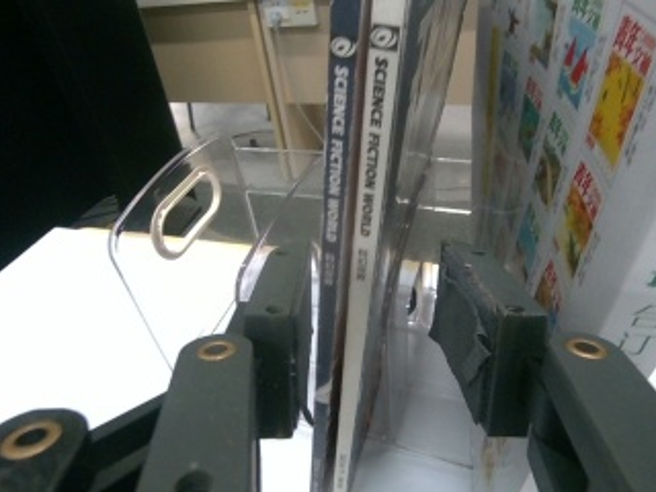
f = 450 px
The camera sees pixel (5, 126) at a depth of 1.25 m.
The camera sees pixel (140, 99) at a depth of 1.32 m.
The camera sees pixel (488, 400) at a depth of 0.08 m.
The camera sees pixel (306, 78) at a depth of 1.55 m.
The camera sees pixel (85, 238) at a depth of 0.51 m.
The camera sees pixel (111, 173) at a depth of 1.50 m.
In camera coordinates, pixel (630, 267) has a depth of 0.09 m.
